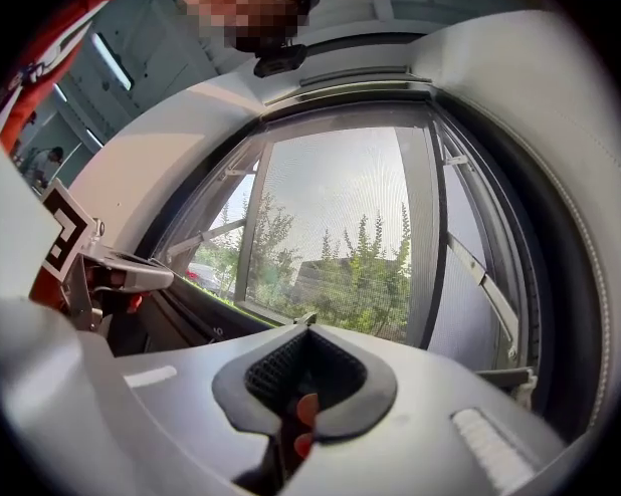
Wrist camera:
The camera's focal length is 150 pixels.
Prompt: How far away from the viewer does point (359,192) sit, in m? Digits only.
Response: 0.476

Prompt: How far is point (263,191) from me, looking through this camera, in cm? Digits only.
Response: 62.5

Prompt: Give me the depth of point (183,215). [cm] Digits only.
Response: 34.8

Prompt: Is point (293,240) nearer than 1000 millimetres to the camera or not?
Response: Yes

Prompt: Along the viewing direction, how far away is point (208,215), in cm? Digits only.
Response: 45.6

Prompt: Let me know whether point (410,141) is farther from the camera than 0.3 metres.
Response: Yes

